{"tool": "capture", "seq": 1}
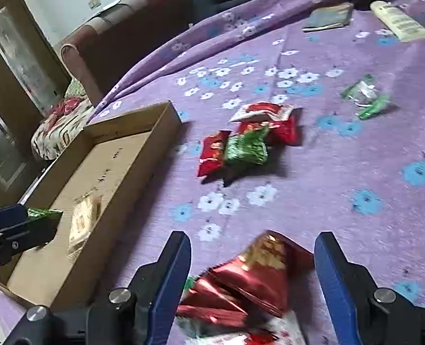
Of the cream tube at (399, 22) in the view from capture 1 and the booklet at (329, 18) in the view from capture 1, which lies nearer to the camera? The cream tube
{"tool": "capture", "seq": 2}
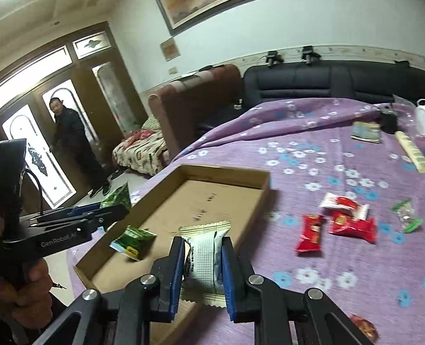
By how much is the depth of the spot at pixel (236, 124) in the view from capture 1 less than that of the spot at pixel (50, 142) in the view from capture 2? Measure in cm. 180.2cm
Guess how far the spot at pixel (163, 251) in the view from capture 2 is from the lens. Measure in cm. 26.7cm
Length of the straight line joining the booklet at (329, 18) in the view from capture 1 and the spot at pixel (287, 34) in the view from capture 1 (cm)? 8.2cm
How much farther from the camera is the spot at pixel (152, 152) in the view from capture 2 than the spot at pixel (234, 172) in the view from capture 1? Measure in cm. 154.4cm
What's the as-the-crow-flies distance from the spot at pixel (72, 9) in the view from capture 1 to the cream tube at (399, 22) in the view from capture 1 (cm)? 305.6cm
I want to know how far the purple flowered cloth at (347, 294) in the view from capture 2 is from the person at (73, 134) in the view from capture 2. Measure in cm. 268.9cm
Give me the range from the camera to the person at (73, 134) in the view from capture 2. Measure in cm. 197.9cm
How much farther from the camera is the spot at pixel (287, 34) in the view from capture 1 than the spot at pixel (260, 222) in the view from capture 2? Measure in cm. 20.2cm
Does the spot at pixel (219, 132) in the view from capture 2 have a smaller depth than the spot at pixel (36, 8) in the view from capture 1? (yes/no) Yes
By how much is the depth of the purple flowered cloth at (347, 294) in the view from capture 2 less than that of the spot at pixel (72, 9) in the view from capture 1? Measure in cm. 229.3cm
